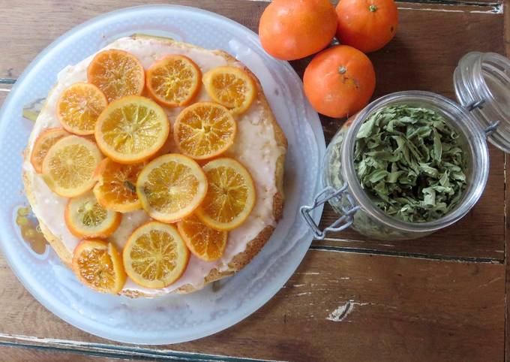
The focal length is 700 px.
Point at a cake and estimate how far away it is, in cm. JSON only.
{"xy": [246, 149], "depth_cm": 59.7}
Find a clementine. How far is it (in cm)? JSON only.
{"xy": [339, 81], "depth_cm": 58.5}
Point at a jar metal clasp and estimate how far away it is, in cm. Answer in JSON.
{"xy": [322, 200], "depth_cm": 56.0}
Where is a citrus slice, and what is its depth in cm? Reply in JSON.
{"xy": [131, 129], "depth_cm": 58.0}
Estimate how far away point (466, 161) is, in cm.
55.7
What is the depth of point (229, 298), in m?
0.629
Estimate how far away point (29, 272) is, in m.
0.633
